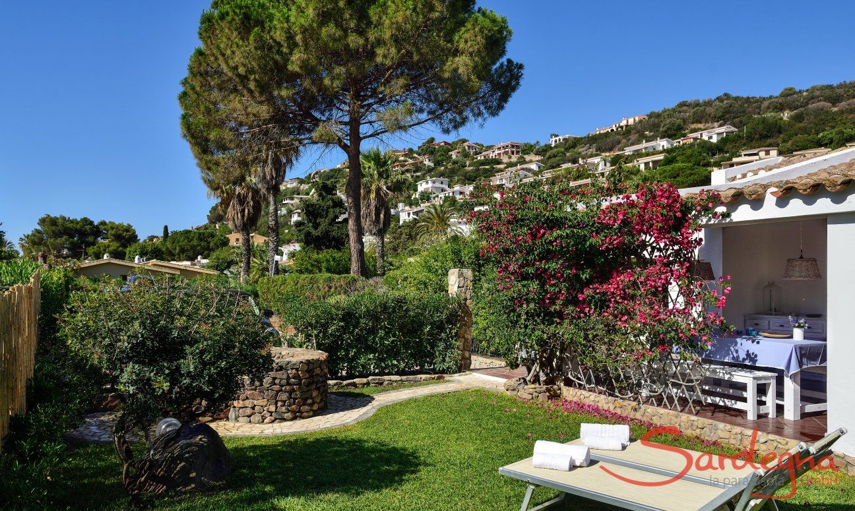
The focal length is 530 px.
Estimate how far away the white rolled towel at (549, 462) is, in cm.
424.2
